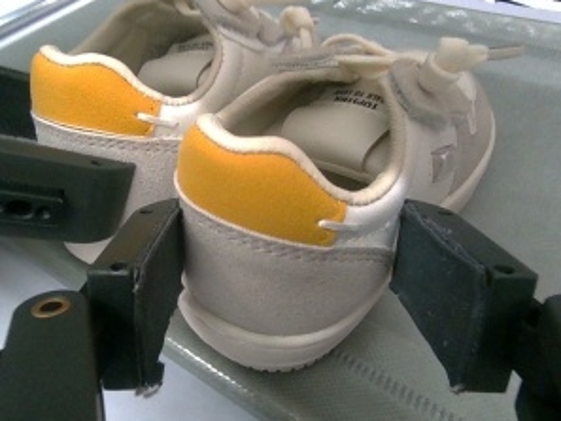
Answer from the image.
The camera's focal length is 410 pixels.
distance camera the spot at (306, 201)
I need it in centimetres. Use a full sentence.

Measured from the camera, the spot at (306, 201) is 7.6 cm away.

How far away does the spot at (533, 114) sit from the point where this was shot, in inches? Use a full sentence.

The spot at (533, 114) has a depth from the camera of 8.0 in.

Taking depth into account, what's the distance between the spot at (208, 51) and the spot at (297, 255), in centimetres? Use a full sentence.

A string stretched from the spot at (208, 51) to the spot at (297, 255) would measure 9.0 cm.

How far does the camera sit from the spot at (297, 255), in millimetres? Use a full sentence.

The spot at (297, 255) sits 81 mm from the camera.

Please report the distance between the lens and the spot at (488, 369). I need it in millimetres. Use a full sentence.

Measured from the camera, the spot at (488, 369) is 73 mm away.

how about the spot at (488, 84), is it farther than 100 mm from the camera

yes

